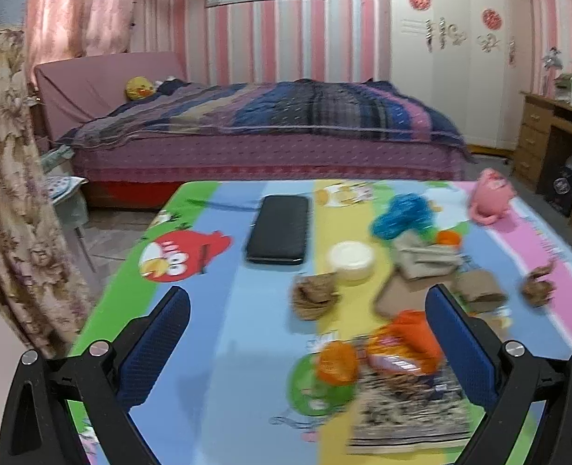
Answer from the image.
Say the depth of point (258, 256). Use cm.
From the look of it, point (258, 256) is 35.6 cm from the camera.
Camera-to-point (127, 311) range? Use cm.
From the lens, point (127, 311) is about 29.1 cm away.
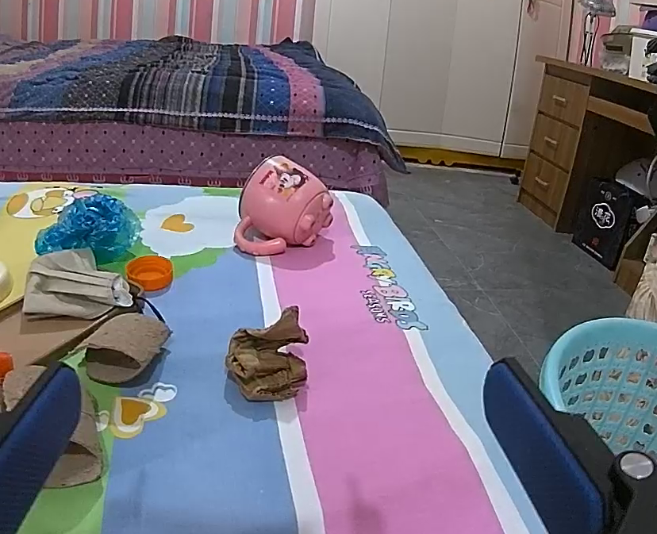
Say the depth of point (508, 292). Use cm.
From the look of it, point (508, 292) is 149.8 cm from the camera.
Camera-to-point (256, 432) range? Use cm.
From the lens, point (256, 432) is about 27.3 cm away.
